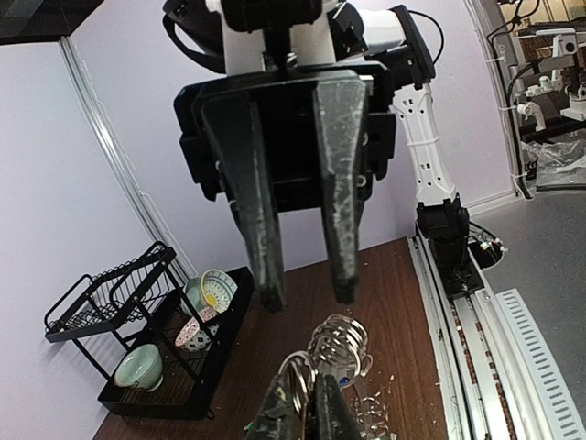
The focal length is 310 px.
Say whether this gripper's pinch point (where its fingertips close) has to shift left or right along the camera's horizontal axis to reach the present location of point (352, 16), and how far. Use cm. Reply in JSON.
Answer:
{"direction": "right", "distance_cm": 4.2}

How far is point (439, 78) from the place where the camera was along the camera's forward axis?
58.1 centimetres

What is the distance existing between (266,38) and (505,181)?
763 mm

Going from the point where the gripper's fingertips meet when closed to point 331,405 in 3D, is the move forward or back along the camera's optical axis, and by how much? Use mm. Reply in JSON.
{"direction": "back", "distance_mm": 23}

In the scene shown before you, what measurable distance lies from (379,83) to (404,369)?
402 millimetres

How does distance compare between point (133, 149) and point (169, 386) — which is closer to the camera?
point (169, 386)

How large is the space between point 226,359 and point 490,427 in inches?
18.82

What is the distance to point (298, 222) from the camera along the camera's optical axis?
0.79m

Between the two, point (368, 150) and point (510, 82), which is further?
point (510, 82)

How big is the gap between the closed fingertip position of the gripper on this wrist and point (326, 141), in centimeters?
8.0

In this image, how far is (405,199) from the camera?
0.70 metres

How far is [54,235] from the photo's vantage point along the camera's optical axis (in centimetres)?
57.1

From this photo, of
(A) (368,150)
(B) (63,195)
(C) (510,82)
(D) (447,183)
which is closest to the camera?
(A) (368,150)

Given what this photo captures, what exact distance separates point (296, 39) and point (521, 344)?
17.57 inches

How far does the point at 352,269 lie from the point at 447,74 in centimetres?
68.0

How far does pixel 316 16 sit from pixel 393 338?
47.4cm

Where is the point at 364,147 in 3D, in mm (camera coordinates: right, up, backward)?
(22, 29, -104)

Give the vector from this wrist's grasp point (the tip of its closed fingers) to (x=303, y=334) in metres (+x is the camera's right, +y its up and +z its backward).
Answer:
(0.002, -0.147, -0.471)

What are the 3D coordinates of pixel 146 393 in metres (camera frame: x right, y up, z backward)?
(-0.329, -0.349, -0.535)

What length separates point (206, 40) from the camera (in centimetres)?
15.9

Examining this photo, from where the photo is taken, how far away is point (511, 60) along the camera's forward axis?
1.656 ft

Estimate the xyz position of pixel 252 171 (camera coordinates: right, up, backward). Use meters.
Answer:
(-0.015, 0.018, -0.093)

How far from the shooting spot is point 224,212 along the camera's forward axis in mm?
841

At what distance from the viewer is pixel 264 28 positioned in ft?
0.31

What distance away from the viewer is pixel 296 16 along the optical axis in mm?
89

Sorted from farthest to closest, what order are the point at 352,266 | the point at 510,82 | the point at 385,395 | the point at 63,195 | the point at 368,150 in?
1. the point at 63,195
2. the point at 510,82
3. the point at 385,395
4. the point at 368,150
5. the point at 352,266

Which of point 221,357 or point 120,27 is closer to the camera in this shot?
point 221,357
